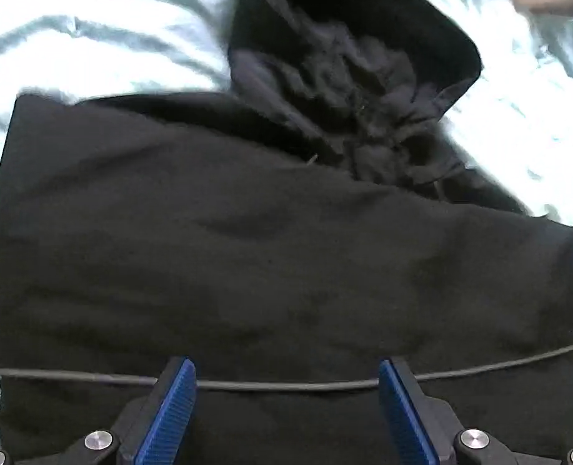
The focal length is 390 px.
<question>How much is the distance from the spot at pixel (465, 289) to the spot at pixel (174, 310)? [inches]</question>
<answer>Approximately 5.0 in.</answer>
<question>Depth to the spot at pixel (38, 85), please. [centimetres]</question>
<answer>Approximately 21.8 cm.</answer>
